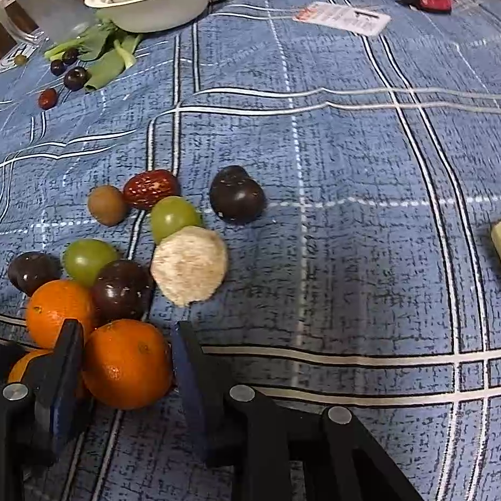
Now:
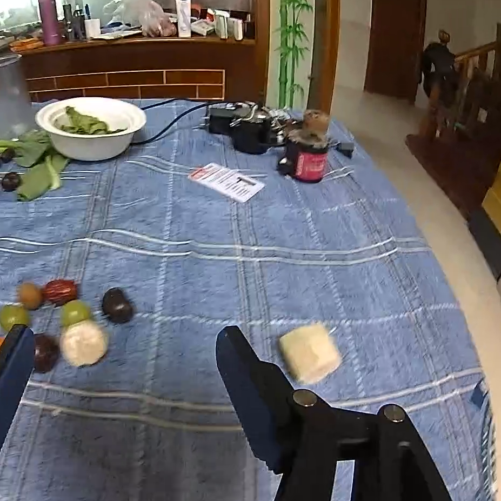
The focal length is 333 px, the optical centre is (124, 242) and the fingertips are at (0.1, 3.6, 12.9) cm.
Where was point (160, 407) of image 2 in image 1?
[321, 369]
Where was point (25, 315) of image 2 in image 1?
[102, 238]
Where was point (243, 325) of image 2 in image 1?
[430, 207]
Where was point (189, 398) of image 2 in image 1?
[367, 347]
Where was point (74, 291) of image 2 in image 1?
[169, 185]
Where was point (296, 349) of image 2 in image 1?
out of view
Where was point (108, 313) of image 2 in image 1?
[223, 210]
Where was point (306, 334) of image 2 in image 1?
out of view
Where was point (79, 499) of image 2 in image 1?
out of view
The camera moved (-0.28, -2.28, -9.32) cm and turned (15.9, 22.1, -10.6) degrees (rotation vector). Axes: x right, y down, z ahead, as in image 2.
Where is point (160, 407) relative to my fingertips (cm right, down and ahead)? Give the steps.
In image 1: (321, 369)
Lens distortion: large, but it mostly cancels out here
Without the rotation = (321, 369) rotated by (-15.9, -22.1, 10.6) degrees = (157, 489)
Disparity in y = 489 - 407 = 82 px
Pixels from centre = 489 - 242 = 247 px
Depth = (focal length · move down - pixels from centre · move ahead) / disparity = (333 · (-2.28) - 247 · (-9.32)) / 82 = (-759.24 - (-2302.04)) / 82 = 1542.8 / 82 = 18.8 cm
Right of the camera ≈ 2.3 cm
Down from the camera ≈ 10.2 cm
From the fingertips = (right, down, depth) - fingertips = (2.3, 10.2, 18.8) - (0.1, 3.6, 12.9) = (2.2, 6.6, 5.9) cm
Would closing now pinch that exact spot? no
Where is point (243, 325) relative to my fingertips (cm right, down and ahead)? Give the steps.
In image 1: (430, 207)
Lens distortion: too large to triangulate
Depth ≈ 23.3 cm
Right of the camera ≈ 9.0 cm
Down from the camera ≈ 6.2 cm
From the fingertips = (right, down, depth) - fingertips = (9.0, 6.2, 23.3) - (0.1, 3.6, 12.9) = (8.9, 2.6, 10.4) cm
Would closing now pinch that exact spot? no
